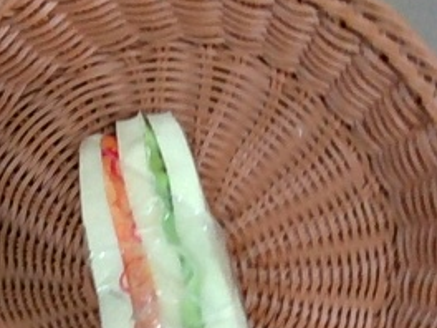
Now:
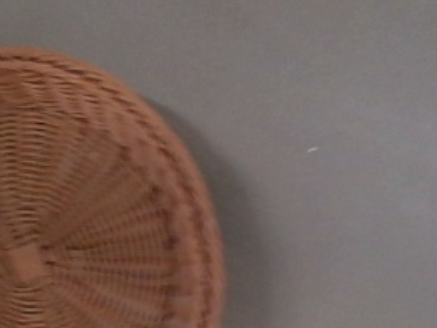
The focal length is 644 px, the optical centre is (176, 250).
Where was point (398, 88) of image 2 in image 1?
out of view
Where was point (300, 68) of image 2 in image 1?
out of view
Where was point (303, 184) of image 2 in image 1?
out of view
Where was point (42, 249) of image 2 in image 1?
hidden
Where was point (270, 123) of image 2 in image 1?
out of view
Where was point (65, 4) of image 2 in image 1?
out of view
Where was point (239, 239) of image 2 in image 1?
out of view
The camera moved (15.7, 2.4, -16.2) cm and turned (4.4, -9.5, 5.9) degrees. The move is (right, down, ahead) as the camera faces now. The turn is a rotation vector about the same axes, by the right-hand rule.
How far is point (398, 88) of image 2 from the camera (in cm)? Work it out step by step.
Match in image 1: out of view, so can't triangulate
Depth ≈ 41.2 cm
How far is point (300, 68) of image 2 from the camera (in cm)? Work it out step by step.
Match in image 1: out of view, so can't triangulate
Depth ≈ 42.3 cm
